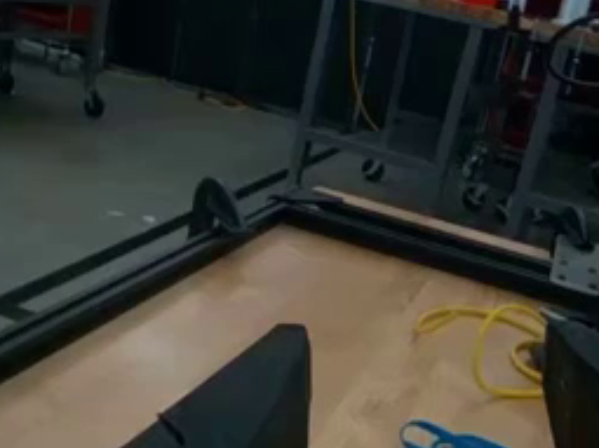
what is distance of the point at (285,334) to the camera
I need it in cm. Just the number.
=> 10.3
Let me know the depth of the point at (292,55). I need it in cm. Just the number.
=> 460.5
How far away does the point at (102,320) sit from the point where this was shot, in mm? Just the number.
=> 530
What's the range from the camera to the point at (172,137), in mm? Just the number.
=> 3983
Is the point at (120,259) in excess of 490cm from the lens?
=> no
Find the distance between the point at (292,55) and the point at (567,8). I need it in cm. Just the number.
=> 239.6
